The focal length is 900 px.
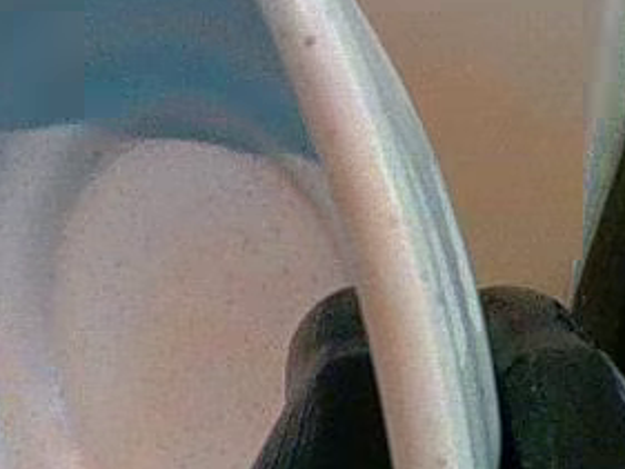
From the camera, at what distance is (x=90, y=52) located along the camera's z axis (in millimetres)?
121

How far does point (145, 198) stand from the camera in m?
0.13

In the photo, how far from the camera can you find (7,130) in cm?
13.5

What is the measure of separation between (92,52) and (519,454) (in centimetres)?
8.3

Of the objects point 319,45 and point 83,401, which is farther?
point 83,401

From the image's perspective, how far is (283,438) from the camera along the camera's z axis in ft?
0.23

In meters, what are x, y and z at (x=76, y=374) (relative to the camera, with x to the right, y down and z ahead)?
(-0.037, 0.022, 0.143)

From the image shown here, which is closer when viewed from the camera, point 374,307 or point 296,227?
point 374,307

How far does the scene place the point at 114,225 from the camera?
13.3cm

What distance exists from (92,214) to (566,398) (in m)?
0.09

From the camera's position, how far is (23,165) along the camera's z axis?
0.14 m

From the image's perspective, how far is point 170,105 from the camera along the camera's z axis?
0.392ft

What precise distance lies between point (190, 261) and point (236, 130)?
0.02 m

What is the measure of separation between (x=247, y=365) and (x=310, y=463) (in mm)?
60

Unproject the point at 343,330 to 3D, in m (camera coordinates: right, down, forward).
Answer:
(0.003, 0.008, 0.079)

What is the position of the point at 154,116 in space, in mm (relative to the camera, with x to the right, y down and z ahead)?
(-21, -16, 122)

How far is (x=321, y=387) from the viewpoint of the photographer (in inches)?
2.78

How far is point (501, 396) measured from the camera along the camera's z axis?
0.226ft

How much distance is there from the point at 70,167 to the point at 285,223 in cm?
3.9

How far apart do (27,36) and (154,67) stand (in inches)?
0.78
